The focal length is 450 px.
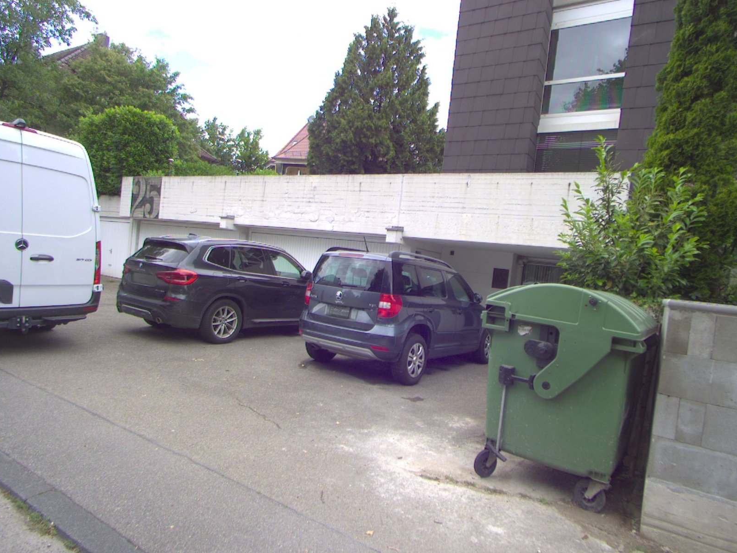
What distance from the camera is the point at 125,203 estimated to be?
15.7m

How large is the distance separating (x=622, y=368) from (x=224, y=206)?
11983 millimetres

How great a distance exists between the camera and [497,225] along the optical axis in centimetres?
879

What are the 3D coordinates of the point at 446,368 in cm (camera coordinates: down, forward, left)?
(145, 733, -126)

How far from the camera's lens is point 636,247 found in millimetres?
4109

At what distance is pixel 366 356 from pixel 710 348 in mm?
3685

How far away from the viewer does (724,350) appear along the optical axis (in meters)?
2.56

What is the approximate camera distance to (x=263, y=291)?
7916mm

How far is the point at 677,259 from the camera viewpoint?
12.8 ft

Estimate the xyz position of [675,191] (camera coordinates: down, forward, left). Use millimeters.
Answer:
(-751, 4098, -2806)

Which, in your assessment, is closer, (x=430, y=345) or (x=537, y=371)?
(x=537, y=371)

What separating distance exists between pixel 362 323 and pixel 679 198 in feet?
11.7

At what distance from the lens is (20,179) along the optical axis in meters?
5.42

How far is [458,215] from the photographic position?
9231 mm

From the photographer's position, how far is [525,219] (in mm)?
8519

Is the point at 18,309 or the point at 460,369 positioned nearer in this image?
the point at 18,309

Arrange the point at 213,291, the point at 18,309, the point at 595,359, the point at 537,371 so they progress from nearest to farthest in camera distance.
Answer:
the point at 595,359, the point at 537,371, the point at 18,309, the point at 213,291

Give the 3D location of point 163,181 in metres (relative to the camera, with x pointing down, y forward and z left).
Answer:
(-2.87, 14.61, 6.48)

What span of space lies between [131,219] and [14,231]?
11880mm

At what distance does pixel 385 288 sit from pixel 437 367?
7.48 feet

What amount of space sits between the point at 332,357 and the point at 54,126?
21624 mm

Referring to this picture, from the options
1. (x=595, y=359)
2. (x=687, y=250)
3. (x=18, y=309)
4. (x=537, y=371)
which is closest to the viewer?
(x=595, y=359)
